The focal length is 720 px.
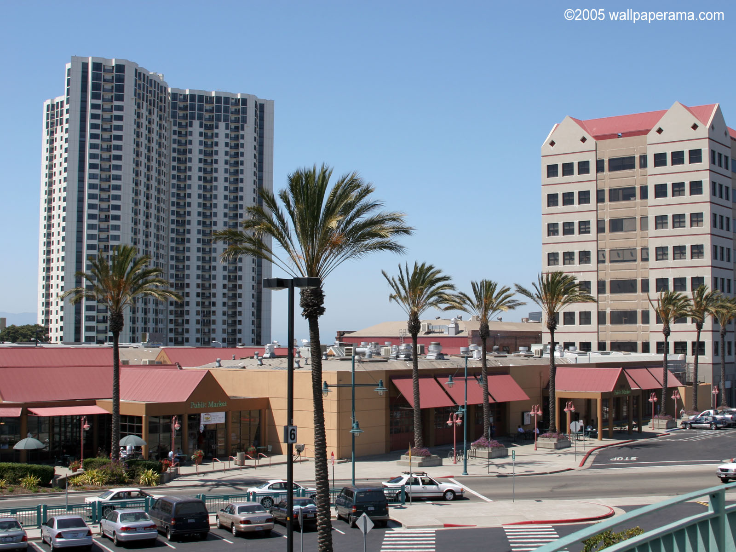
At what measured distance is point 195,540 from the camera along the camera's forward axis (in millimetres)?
27375

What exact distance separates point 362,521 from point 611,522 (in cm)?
1840

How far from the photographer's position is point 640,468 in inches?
1834

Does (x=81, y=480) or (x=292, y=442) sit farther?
(x=81, y=480)

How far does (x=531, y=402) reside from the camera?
218ft

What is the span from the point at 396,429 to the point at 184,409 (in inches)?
633

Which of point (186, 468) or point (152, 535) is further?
point (186, 468)

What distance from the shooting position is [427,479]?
36.2 meters

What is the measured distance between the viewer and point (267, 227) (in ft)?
85.0

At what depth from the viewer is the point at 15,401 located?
45.9m

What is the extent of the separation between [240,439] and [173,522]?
25.4 metres

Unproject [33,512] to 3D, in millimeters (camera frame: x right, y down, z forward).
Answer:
(-14222, 10072, 30578)

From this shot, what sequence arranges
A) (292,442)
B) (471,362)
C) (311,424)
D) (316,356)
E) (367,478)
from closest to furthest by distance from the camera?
(292,442) → (316,356) → (367,478) → (311,424) → (471,362)

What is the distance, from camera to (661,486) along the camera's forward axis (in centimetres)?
3862

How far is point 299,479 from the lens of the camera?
4247 centimetres

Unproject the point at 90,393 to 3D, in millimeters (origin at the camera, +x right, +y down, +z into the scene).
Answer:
(-19249, 8131, 49906)

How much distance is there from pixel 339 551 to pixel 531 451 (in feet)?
108

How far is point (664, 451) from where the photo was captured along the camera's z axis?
178 feet

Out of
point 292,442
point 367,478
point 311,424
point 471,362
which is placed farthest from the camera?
point 471,362

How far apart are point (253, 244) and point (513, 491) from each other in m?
18.1

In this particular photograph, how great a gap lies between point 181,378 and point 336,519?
814 inches

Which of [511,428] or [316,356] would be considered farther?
[511,428]

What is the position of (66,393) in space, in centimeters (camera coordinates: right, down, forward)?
(-2053, 796, 4884)
